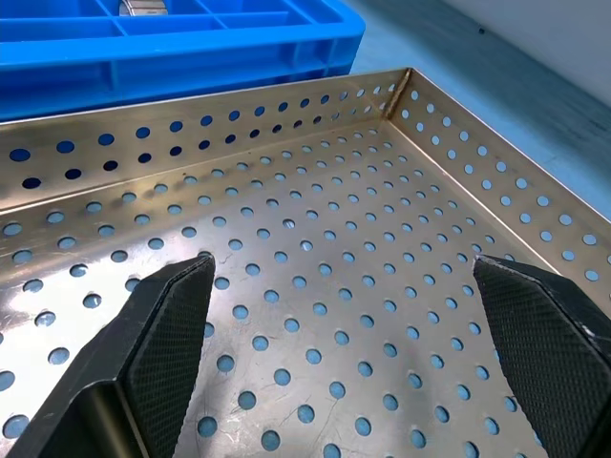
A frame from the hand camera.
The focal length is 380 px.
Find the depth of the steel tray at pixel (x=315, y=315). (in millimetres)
155
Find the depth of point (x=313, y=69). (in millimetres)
204
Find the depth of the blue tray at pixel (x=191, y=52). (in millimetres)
152
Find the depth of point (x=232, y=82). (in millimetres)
178
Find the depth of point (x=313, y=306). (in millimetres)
157
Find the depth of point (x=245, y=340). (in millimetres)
140
